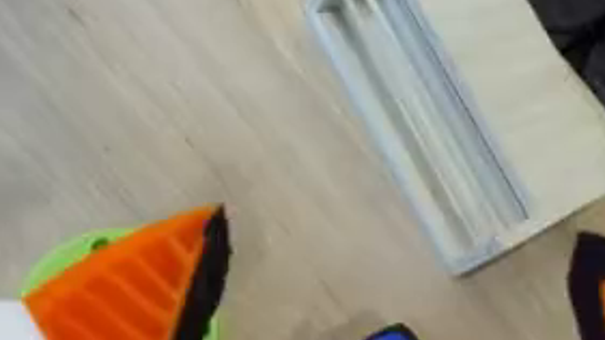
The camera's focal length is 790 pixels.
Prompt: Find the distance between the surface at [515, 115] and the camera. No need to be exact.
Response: That's 43 centimeters.

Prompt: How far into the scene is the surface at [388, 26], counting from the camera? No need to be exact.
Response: Approximately 46 centimeters.

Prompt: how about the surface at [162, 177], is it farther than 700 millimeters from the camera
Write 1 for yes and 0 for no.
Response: 0

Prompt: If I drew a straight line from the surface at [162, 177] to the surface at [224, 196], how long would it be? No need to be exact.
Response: Close to 3 centimeters.

